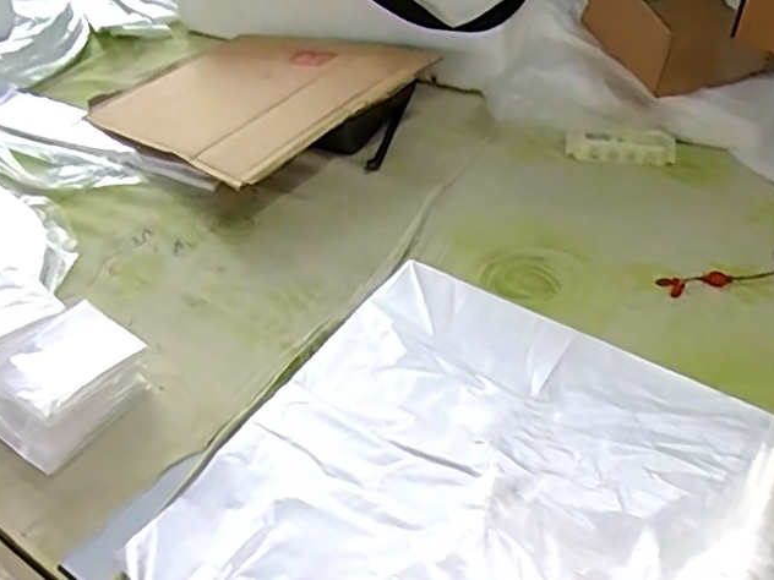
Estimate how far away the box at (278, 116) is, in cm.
74.3
